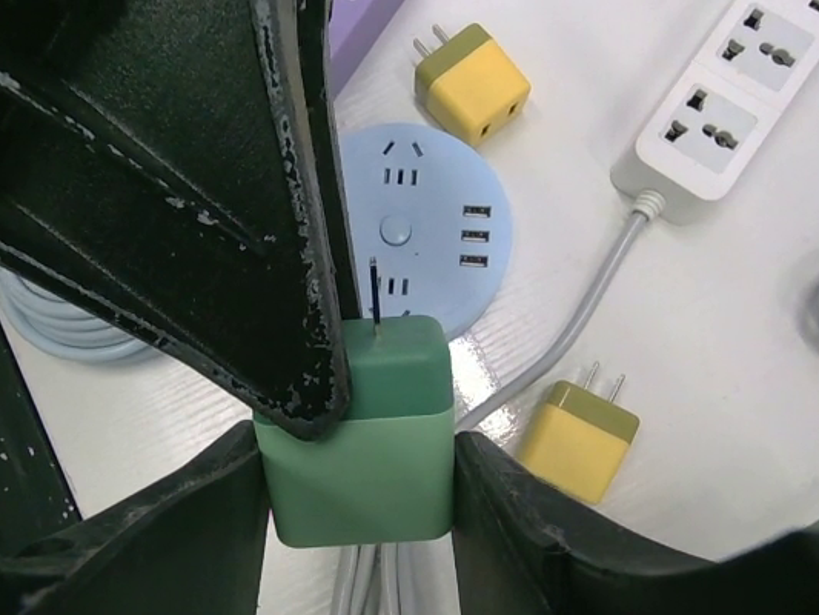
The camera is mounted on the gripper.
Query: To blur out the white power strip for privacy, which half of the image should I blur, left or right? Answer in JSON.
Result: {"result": "right"}
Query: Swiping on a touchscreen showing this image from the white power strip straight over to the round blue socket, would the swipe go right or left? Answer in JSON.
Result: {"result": "left"}
